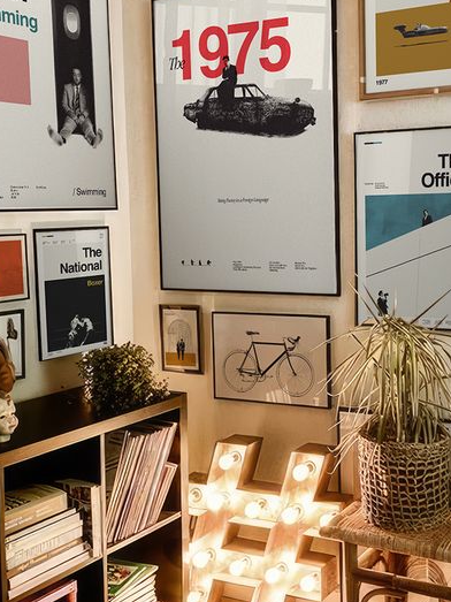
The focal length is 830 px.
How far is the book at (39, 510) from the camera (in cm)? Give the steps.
Edges: (4, 518), (66, 494)
Actual size ≈ 18.2 cm
Size in the image = √((66 − 4)² + (518 − 494)²) = 66 px
Distance = focal length × actual size ÷ size in the image = 830 × 18.2 ÷ 66 = 228.9 cm
